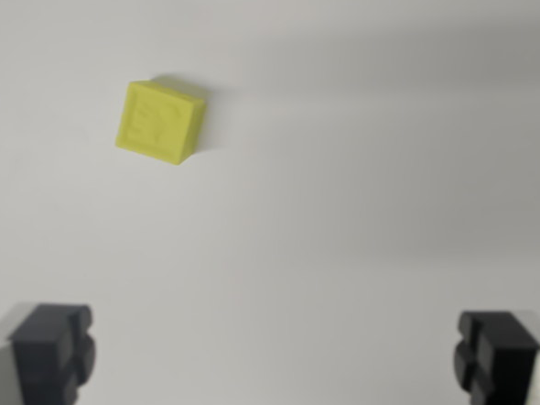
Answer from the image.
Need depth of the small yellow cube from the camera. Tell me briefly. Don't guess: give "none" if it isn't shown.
The small yellow cube has a depth from the camera of 385 millimetres.
